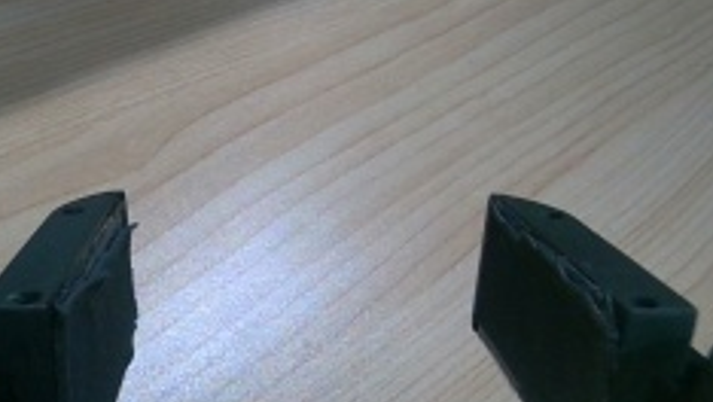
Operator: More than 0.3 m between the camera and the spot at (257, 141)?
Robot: No.
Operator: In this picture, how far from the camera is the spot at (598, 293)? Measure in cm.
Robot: 8.3 cm, roughly.
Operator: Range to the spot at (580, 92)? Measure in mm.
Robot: The camera is 244 mm from the spot at (580, 92).
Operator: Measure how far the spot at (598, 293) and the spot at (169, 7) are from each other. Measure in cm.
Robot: Around 16.7 cm.
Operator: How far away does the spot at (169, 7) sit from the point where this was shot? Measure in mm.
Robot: It's about 205 mm away.
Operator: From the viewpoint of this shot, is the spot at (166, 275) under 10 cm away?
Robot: No.
